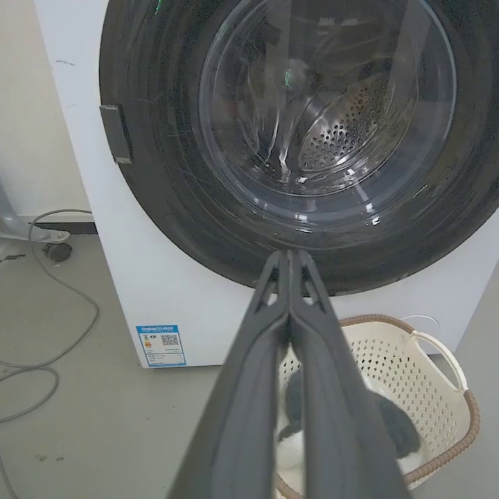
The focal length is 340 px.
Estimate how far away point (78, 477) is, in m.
0.501
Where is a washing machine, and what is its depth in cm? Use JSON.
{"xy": [326, 127], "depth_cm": 46.5}
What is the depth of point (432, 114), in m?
0.435
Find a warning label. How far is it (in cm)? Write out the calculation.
Position in the image: (159, 337)
Edge pixels: (142, 349), (180, 341)
Apparent span = √((180 - 142)² + (349 - 341)²) = 39 px
Real span ≈ 7.1 cm
Depth = focal length · real span / apparent span = 340 · 7.1 / 39 = 61.9 cm
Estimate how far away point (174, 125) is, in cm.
39.0
